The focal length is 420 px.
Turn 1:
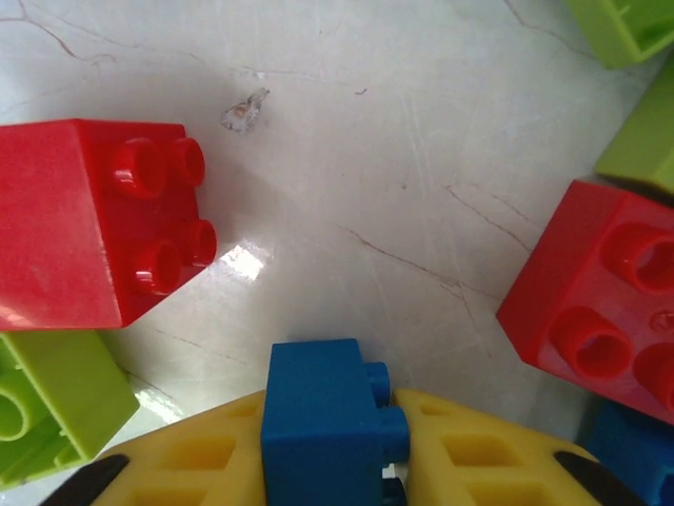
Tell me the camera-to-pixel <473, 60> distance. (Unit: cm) Roughly 7.5 centimetres
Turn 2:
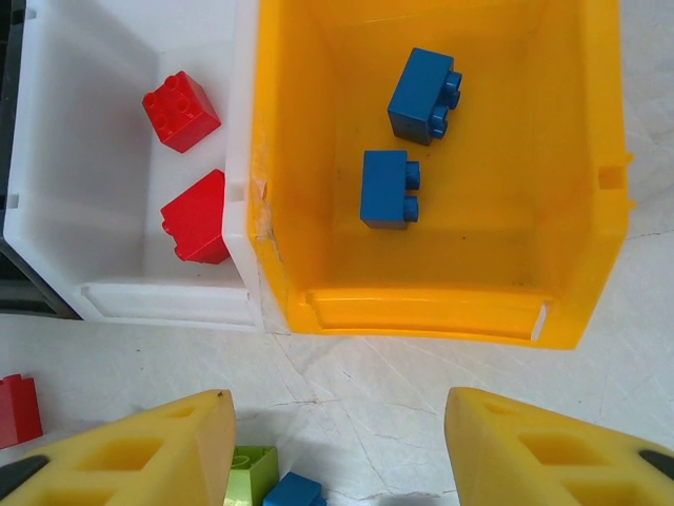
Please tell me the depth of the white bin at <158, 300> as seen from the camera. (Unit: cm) Roughly 20.1 centimetres
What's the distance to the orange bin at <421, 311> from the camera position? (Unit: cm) Roughly 16.7 centimetres
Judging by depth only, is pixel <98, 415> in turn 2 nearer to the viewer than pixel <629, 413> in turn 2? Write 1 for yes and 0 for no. 0
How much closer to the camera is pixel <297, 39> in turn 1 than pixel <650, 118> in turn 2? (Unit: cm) 10.8 centimetres
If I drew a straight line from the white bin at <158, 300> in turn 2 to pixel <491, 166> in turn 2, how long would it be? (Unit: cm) Roughly 17.5 centimetres
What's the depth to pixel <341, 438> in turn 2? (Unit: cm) Roughly 21.3 centimetres
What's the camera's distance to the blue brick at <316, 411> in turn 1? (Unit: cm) Roughly 7.0 centimetres
